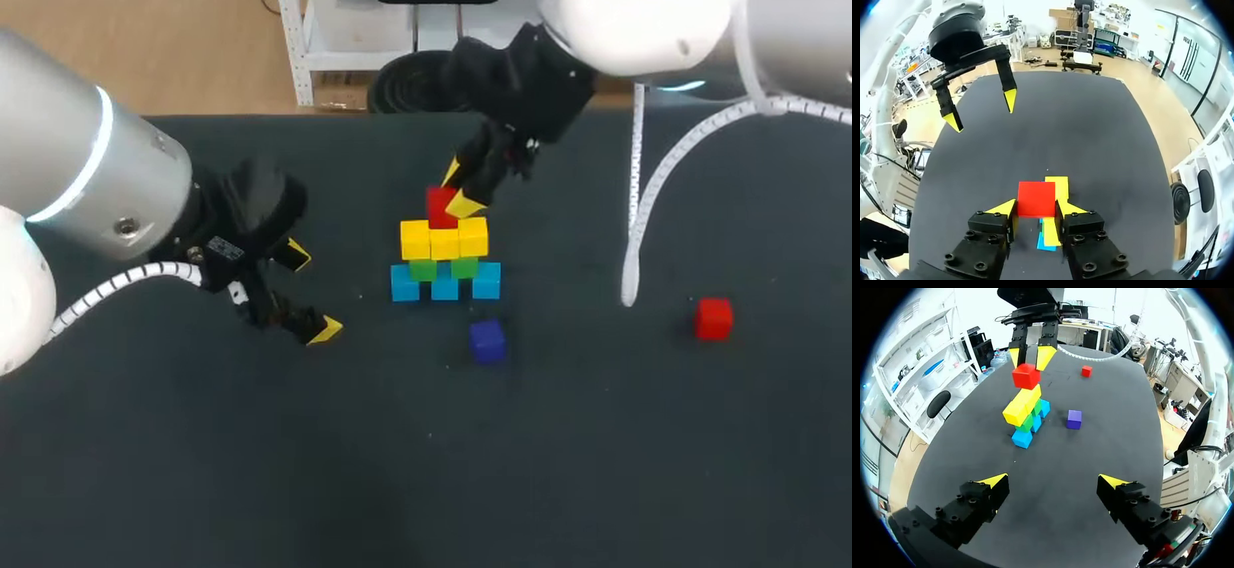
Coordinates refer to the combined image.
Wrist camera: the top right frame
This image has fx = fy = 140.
width of the small red cube at (x=1036, y=198): 2.9cm
the small red cube at (x=1036, y=198) distance from viewpoint: 10.3cm
